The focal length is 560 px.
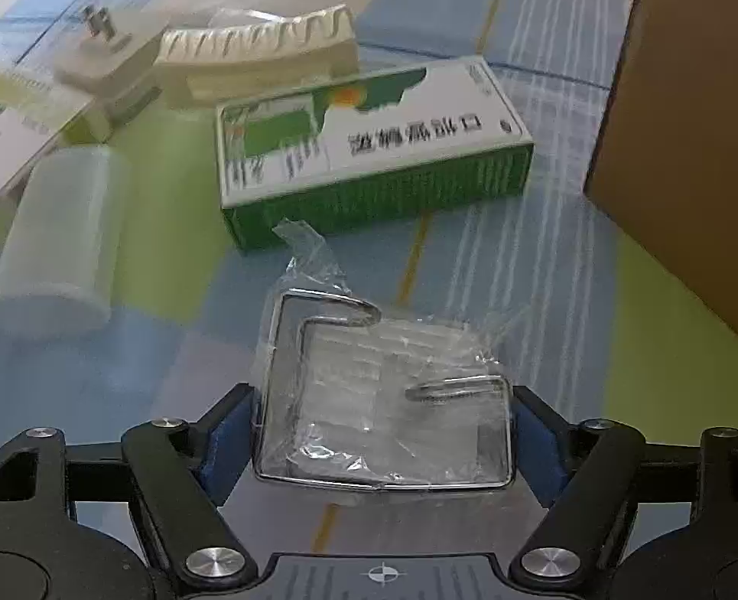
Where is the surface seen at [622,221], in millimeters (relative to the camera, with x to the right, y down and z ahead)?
(97, -29, 203)

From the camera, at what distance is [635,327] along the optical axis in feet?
0.610

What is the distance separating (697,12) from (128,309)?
213mm

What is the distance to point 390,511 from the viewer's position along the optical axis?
16.3 cm

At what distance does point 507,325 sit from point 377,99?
0.097m

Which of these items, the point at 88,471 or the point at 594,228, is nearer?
the point at 88,471

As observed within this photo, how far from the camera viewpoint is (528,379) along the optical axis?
7.10 inches

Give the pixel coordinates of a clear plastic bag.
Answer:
(384, 396)

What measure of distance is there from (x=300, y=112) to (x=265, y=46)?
3.7 cm

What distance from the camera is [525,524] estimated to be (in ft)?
0.519

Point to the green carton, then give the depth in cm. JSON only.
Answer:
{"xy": [375, 144], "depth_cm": 19.6}

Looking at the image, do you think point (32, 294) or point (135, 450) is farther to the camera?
point (32, 294)

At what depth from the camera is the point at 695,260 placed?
180 millimetres

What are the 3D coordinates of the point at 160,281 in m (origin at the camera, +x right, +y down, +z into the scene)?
(-0.080, -0.006, 0.208)

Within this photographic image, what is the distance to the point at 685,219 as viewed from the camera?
173 millimetres

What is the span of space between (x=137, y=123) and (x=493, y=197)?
173mm

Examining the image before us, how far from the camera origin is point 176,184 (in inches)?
9.14

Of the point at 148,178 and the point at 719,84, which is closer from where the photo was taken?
the point at 719,84

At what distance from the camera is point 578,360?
7.16 inches
